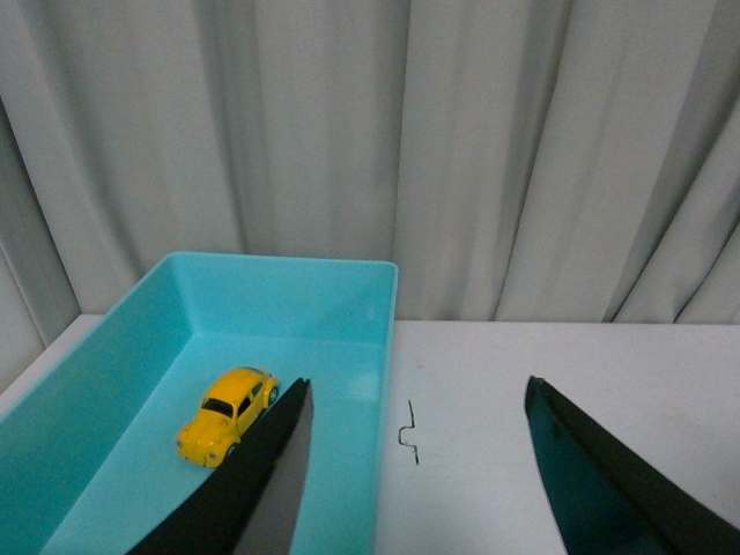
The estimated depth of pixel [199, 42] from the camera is 38.1cm.
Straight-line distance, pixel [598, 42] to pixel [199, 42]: 32.7cm.
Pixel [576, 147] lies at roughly 41.9cm from the camera.
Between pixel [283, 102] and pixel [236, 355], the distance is 26.0cm.
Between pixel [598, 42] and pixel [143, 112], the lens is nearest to pixel [598, 42].
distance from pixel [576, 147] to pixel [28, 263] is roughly 55.8cm
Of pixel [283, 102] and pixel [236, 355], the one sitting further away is pixel [236, 355].
